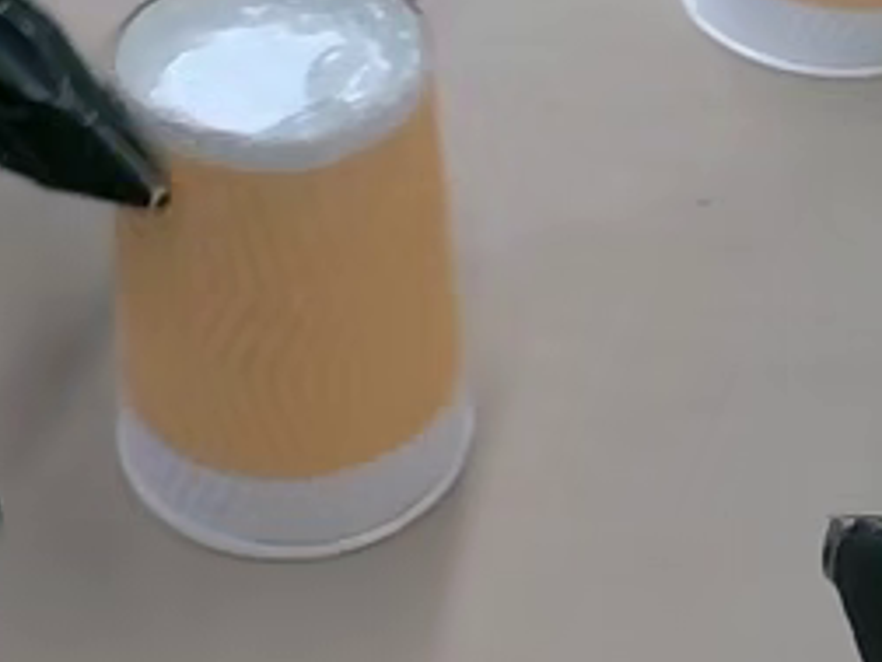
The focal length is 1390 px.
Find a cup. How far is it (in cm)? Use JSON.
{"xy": [295, 411], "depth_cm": 24.6}
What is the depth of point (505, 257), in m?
0.33
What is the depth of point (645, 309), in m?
0.31
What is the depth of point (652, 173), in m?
0.34
